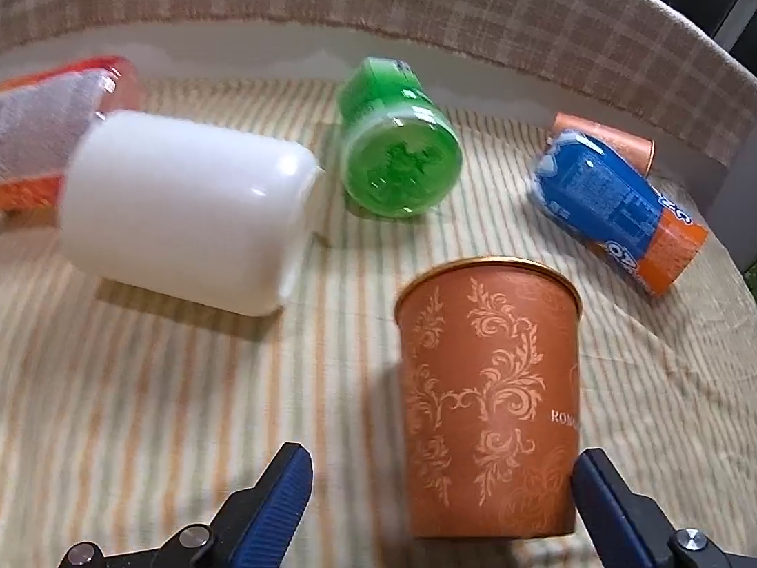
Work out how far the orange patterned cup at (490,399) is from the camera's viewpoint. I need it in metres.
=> 0.114
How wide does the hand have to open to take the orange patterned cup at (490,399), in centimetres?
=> 5.5
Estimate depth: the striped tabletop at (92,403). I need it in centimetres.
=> 12.1
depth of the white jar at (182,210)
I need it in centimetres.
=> 11.5
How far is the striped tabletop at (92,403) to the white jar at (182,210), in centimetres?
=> 8.2
